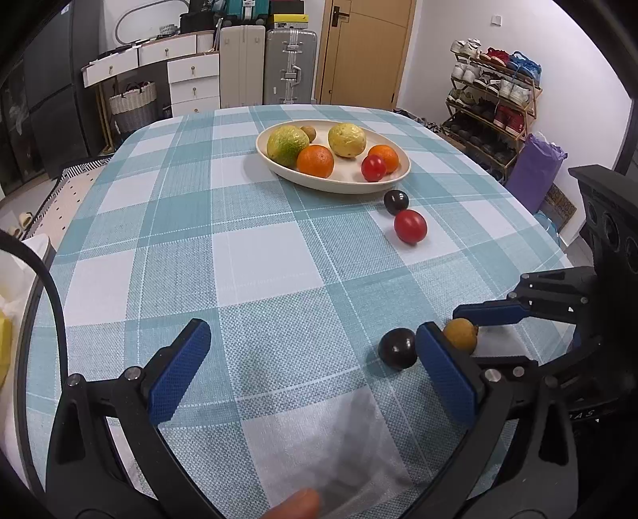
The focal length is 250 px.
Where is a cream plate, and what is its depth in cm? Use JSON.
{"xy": [349, 166], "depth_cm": 29.5}
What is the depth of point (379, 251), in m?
0.20
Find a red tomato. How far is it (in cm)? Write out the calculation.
Position in the image: (410, 228)
Edges: (400, 211), (420, 241)
Size in pixels = √((420 − 400)² + (241 − 211)²) = 36 px
Physical size ≈ 3.1 cm
Distance from the camera = focal length × physical size ÷ size in pixels = 250 × 3.1 ÷ 36 = 21.5 cm
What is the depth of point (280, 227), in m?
0.21
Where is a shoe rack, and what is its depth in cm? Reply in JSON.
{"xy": [450, 105], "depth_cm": 135.8}
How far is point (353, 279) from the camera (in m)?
0.18
